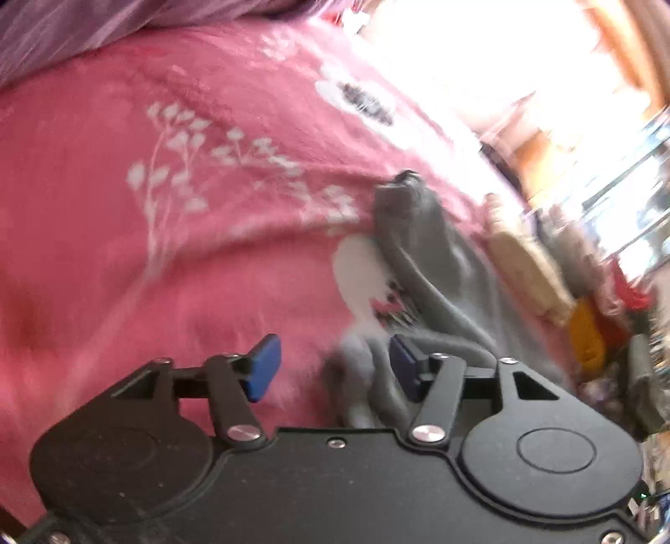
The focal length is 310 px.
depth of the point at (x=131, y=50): 20.4 cm
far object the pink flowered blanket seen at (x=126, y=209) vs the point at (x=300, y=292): the point at (x=300, y=292)
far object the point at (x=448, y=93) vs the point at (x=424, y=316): the point at (x=448, y=93)
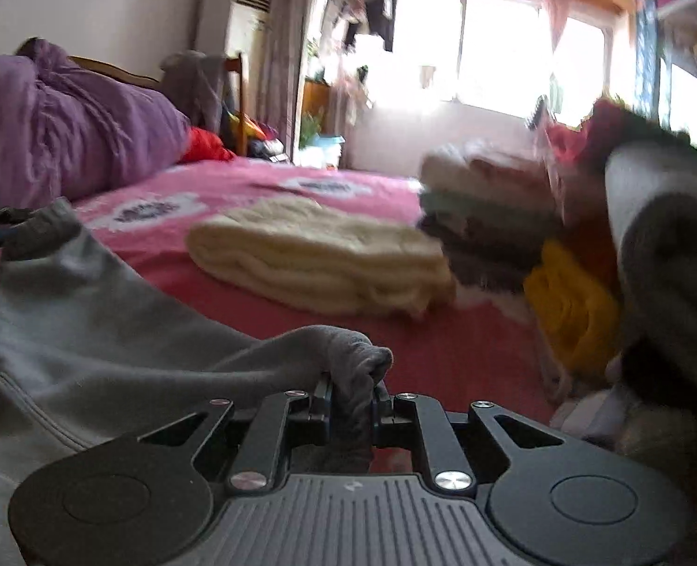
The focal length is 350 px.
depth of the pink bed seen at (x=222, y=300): 28.5 cm
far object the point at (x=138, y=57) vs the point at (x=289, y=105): the point at (x=289, y=105)
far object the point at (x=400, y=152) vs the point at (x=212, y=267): the point at (x=400, y=152)
